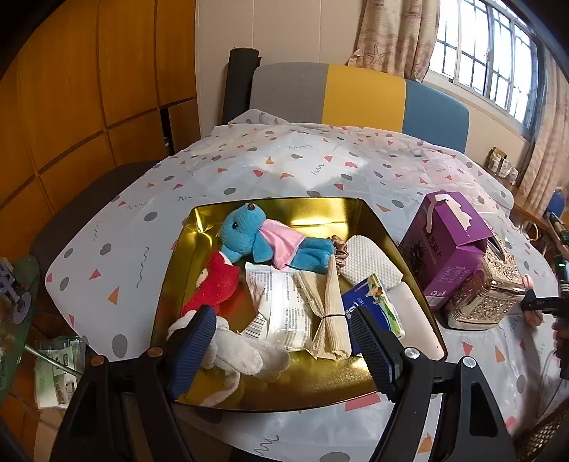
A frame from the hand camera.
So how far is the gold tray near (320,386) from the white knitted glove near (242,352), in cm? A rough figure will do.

As the crow flies, the gold tray near (320,386) to the white knitted glove near (242,352) is 9 cm.

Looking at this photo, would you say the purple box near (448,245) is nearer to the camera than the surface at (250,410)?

no

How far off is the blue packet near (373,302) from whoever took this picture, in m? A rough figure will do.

The distance from the camera to the blue packet near (373,302) is 0.20 m.

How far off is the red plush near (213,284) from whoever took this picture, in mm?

The red plush near (213,284) appears at a camera distance of 231 mm.

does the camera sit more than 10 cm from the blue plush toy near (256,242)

yes

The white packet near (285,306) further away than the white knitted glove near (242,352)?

yes

